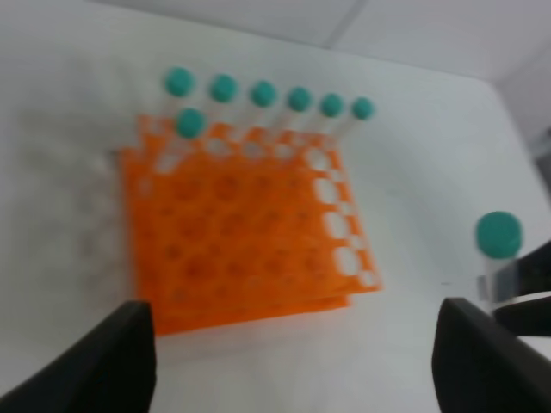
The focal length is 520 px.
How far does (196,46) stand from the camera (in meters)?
0.504

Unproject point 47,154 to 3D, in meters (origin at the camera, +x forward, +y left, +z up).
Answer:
(0.367, 0.162, 0.039)

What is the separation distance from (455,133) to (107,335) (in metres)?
0.652

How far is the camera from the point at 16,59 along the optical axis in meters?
0.391

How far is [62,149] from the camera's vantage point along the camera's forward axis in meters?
0.374

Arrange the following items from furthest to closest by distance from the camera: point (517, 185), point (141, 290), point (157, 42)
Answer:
point (517, 185) > point (157, 42) > point (141, 290)

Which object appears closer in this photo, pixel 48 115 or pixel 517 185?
pixel 48 115

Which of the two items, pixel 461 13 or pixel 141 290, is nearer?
pixel 141 290

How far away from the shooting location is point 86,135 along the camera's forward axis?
0.389 metres

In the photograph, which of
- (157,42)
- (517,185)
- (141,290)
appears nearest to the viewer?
(141,290)

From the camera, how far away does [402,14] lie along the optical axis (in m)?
0.602

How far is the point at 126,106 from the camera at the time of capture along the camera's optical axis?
419 millimetres

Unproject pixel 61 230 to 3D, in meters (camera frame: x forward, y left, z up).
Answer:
(0.347, 0.144, -0.013)

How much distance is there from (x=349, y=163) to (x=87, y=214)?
0.277 m

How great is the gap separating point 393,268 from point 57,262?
29.9cm

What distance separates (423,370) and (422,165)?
25.0 centimetres

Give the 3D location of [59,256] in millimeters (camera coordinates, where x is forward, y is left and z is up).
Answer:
(339, 142, -30)

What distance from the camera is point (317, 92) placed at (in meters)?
0.570

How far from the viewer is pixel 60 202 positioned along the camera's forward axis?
0.356 meters

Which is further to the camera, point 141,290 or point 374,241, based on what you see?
point 374,241

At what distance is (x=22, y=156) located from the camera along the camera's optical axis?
14.09 inches

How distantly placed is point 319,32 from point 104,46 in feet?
0.828

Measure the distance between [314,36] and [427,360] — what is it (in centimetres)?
36.7
